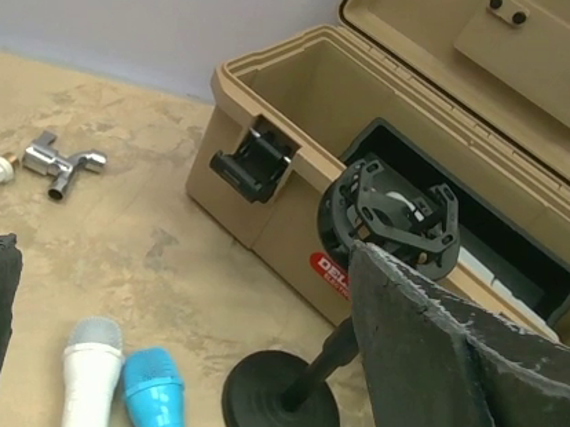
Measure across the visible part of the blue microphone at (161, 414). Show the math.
Actual span ~ 3.9 cm
Opposite edges: (131, 419), (182, 412)
Span in pixels = sqrt((182 - 131)**2 + (419 - 412)**2) = 51 px
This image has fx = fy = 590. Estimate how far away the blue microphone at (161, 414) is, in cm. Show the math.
Depth = focal length * actual span / span in pixels = 590 * 3.9 / 51 = 45.1 cm
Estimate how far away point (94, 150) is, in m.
0.651
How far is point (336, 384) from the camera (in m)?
0.569
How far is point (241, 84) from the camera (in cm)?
55.4
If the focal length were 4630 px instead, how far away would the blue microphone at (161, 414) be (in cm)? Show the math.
Depth = focal length * actual span / span in pixels = 4630 * 3.9 / 51 = 354.1 cm
